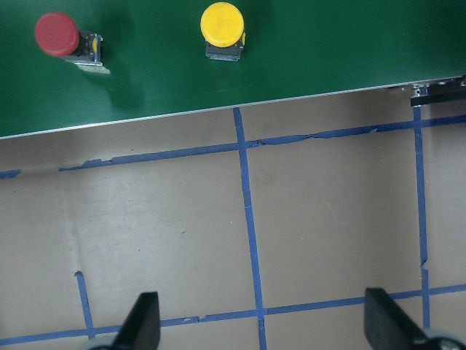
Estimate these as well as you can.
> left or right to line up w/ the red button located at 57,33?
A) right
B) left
B)
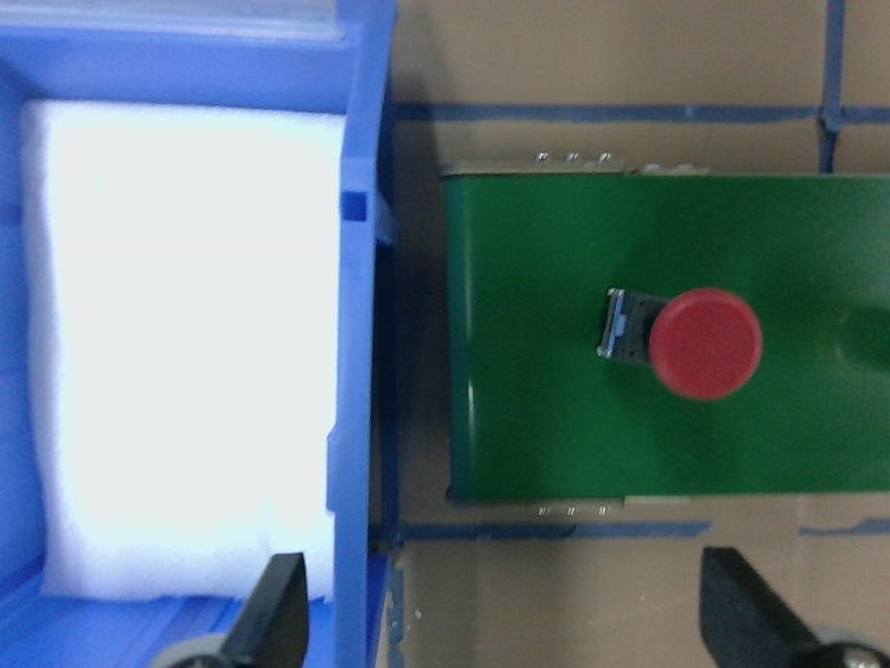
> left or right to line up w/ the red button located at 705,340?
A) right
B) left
A)
